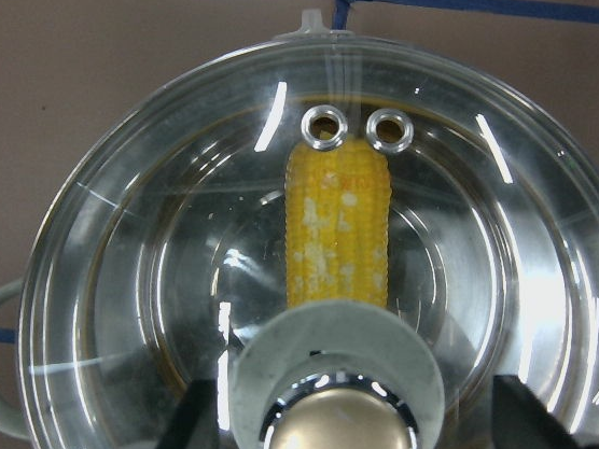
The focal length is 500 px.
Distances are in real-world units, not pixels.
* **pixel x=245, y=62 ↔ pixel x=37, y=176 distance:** 20.7cm
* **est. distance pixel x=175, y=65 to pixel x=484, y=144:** 20.1cm
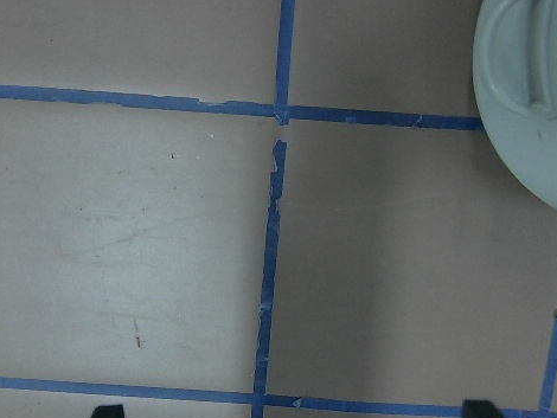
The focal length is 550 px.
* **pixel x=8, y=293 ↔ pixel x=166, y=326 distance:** 12.9cm
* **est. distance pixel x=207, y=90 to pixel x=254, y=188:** 8.1cm
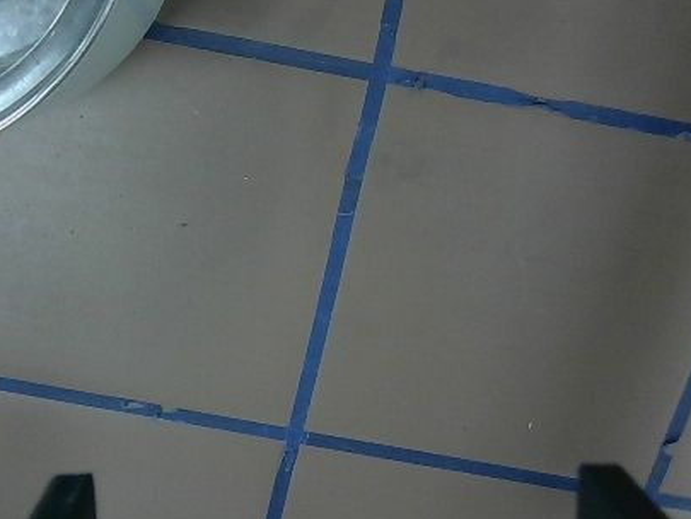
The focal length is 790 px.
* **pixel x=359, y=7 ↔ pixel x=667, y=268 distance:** 23.8cm
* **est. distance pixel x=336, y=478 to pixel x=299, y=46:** 27.8cm
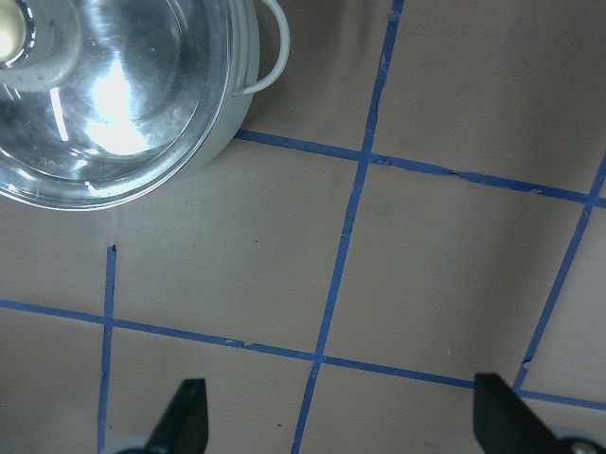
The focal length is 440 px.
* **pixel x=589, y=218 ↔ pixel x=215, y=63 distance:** 39.6cm
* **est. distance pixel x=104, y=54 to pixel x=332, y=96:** 19.9cm
